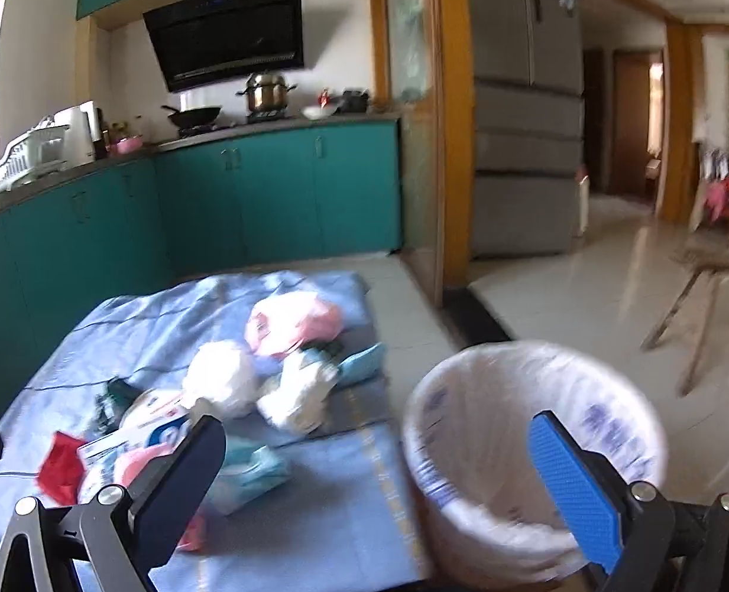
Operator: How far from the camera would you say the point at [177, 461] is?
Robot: Somewhere near 8.1 centimetres.
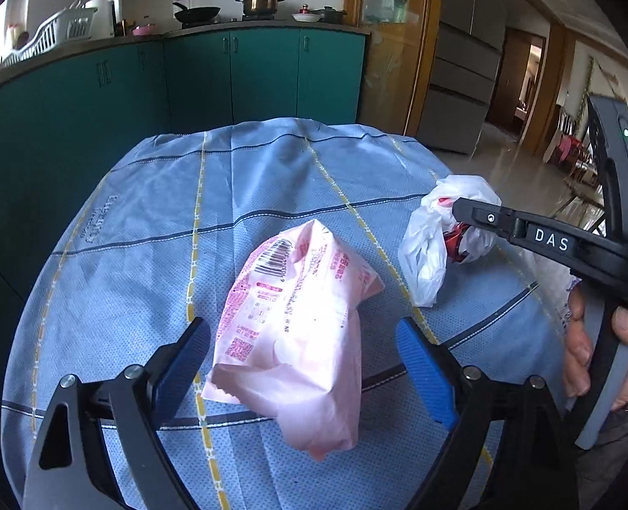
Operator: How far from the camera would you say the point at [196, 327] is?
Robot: Somewhere near 10.1 centimetres.
